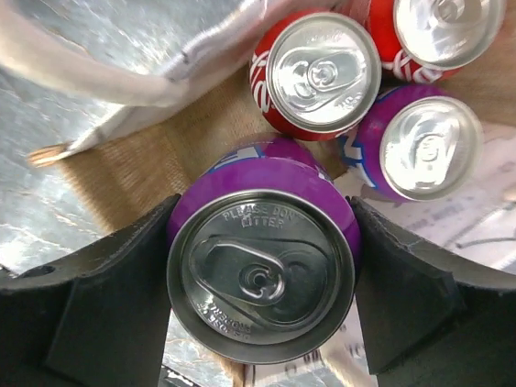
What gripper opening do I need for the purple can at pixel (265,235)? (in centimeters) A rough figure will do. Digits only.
6
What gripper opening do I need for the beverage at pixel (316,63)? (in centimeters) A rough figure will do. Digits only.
6
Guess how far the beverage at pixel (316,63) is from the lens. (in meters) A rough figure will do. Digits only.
0.17
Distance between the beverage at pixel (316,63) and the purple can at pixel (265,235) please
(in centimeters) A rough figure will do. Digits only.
10
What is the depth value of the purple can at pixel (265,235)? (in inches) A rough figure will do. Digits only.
4
